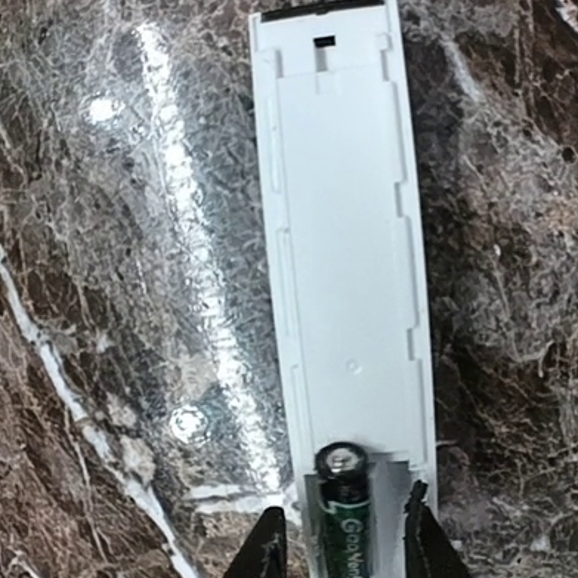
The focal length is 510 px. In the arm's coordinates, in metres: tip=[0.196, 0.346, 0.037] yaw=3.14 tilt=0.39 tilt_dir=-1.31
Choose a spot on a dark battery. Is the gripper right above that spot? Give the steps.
Dark battery: at (345, 524)
Spot straight below the gripper: (345, 527)
Offset right in the image ≈ 0.000 m
Offset up in the image ≈ 0.003 m
Image right, in the arm's axes = (cos(yaw), sin(yaw)) = (cos(3.14), sin(3.14)) = (-1.000, 0.002)
Image up, in the arm's axes = (-sin(yaw), cos(yaw)) = (-0.002, -1.000)
Move = offset right · image right + offset up · image up = 0.000 · (-1.000, 0.002) + 0.003 · (-0.002, -1.000) = (0.000, -0.003) m
Target = tip + move = (0.196, 0.346) + (0.000, -0.003) = (0.196, 0.343) m
Distance to move = √(0.000² + (-0.003)²) = 0.003 m
Lined up (within 0.02 m)? 0.003 < 0.02, so yes
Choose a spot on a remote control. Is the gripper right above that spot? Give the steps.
Remote control: at (336, 210)
Spot straight below the gripper: (345, 527)
Offset right in the image ≈ -0.002 m
Offset up in the image ≈ 0.063 m
Image right, in the arm's axes = (cos(yaw), sin(yaw)) = (cos(3.14), sin(3.14)) = (-1.000, 0.002)
Image up, in the arm's axes = (-sin(yaw), cos(yaw)) = (-0.002, -1.000)
Move = offset right · image right + offset up · image up = -0.002 · (-1.000, 0.002) + 0.063 · (-0.002, -1.000) = (0.002, -0.063) m
Target = tip + move = (0.196, 0.346) + (0.002, -0.063) = (0.198, 0.283) m
Distance to move = √(0.002² + (-0.063)²) = 0.063 m
Lined up (within 0.02 m)? 0.063 ≥ 0.02, so no
